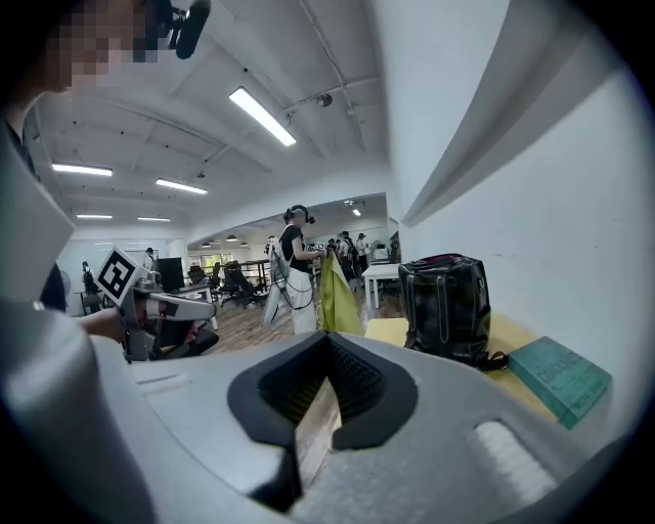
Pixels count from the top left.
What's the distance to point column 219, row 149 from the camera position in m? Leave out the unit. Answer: 2.23
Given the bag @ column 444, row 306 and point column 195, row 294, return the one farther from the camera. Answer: point column 195, row 294
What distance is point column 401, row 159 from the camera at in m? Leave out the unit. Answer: 1.50
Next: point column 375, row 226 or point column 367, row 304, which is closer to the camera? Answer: point column 367, row 304
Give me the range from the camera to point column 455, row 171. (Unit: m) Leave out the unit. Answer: 0.69
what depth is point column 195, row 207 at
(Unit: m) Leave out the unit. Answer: 4.25
